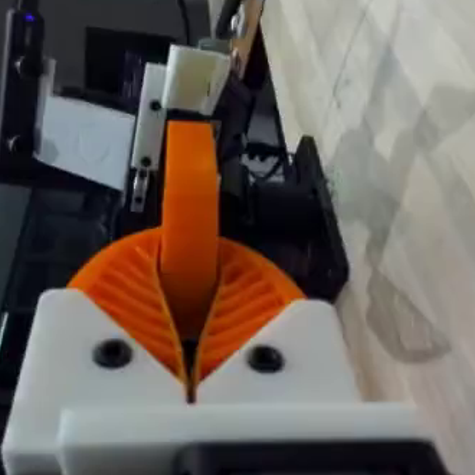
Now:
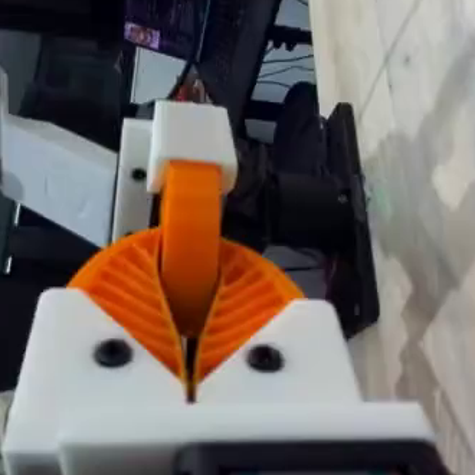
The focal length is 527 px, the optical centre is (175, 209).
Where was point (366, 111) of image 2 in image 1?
[323, 133]
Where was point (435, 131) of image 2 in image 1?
[372, 113]
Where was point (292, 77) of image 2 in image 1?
hidden
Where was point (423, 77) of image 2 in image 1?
[360, 84]
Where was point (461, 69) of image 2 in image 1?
[382, 63]
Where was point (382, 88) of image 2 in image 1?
[333, 111]
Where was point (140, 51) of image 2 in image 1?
hidden
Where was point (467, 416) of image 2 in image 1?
[423, 290]
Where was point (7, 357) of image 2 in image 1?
out of view
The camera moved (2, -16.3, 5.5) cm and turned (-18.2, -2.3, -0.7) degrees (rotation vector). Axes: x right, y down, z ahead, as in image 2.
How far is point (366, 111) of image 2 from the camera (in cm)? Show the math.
In image 1: (323, 133)
Lens distortion: small
With the camera's turn undone = (323, 133) rotated by (18.2, 2.3, 0.7) degrees = (365, -53)
Parallax in y = -53 - 111 = -164 px
Pixels from centre = -53 - 209 = -262 px
Depth = (focal length * move down - pixels from centre * move ahead) / parallax = (527 * (-16.3) - (-262) * 5.5) / (-164) = (-8590.1 - (-1441)) / (-164) = -7149.1 / (-164) = 43.6 cm
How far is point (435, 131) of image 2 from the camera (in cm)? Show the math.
In image 1: (372, 113)
Lens distortion: small
With the camera's turn undone = (372, 113) rotated by (18.2, 2.3, 0.7) degrees = (425, -78)
Parallax in y = -78 - 131 = -209 px
Pixels from centre = -78 - 209 = -287 px
Depth = (focal length * move down - pixels from centre * move ahead) / parallax = (527 * (-16.3) - (-287) * 5.5) / (-209) = (-8590.1 - (-1578.5)) / (-209) = -7011.6 / (-209) = 33.5 cm
